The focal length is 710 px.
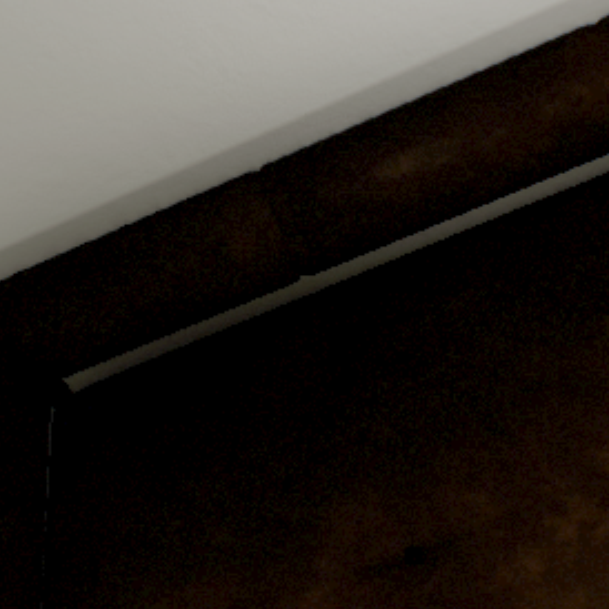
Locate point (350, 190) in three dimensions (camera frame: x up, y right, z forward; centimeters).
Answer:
(22, 8, 135)

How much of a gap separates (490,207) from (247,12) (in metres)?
0.75

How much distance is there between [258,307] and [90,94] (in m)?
0.67

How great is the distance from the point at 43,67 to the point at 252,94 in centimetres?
39

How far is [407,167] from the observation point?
135 centimetres

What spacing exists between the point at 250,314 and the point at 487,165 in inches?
26.2

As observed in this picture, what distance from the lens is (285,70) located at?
1.33 meters

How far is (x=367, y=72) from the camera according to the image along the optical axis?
1.37m

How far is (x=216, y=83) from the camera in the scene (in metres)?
1.31

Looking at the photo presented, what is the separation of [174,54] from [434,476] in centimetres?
90

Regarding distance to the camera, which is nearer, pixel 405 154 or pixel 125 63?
pixel 125 63

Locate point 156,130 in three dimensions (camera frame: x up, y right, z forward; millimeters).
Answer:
(343, -292, 1342)

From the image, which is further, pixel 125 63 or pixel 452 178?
pixel 452 178

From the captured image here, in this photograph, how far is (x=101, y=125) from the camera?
4.29 feet

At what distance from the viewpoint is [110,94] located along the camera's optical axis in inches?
50.0

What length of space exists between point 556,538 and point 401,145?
718mm

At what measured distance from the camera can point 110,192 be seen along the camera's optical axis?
4.62 feet

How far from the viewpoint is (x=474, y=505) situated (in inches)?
50.2

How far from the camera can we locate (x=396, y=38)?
4.41 ft

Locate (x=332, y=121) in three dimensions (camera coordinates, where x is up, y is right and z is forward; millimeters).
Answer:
(374, 49, 1427)
